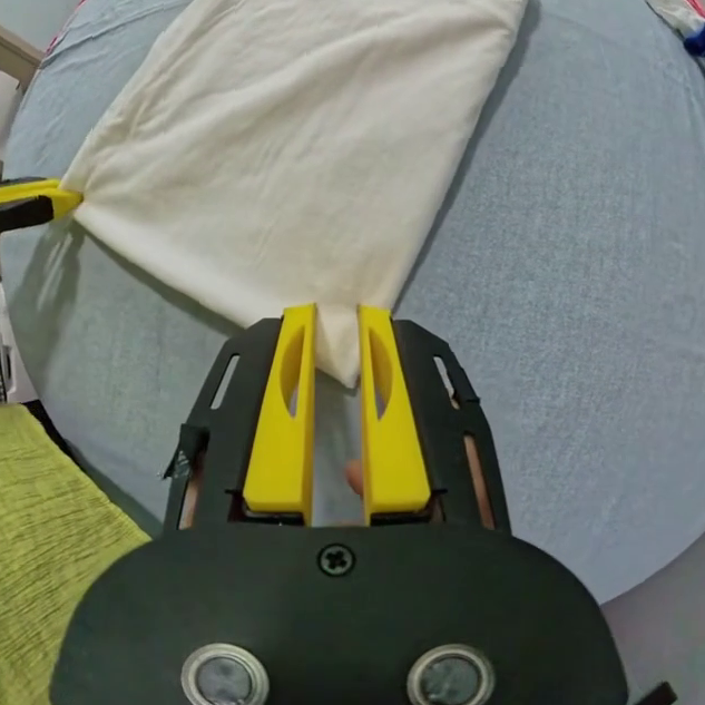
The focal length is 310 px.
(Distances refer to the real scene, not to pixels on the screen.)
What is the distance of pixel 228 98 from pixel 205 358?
24.0cm

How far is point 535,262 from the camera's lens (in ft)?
0.685

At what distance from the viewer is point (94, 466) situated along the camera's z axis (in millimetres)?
287

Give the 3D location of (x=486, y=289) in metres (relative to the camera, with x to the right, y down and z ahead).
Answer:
(0.101, -0.046, 0.219)

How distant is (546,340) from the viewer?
0.224 metres

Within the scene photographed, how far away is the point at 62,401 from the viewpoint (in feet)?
0.921

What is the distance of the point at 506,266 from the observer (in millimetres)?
214

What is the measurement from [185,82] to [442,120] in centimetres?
26.0

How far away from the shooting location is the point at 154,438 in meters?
0.269

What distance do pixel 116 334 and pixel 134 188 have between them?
145 millimetres

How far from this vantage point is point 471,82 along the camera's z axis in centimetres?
18.6

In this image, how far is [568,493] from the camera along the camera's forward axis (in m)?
0.240

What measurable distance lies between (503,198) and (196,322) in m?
0.271

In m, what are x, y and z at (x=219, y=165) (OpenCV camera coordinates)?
(-0.110, -0.155, 0.217)

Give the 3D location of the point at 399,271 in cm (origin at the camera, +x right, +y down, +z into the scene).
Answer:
(3.4, -5.7, 21.6)

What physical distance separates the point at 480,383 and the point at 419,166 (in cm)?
17.3

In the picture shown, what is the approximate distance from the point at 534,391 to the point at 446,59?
29.0 centimetres

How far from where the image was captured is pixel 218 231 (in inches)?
8.72
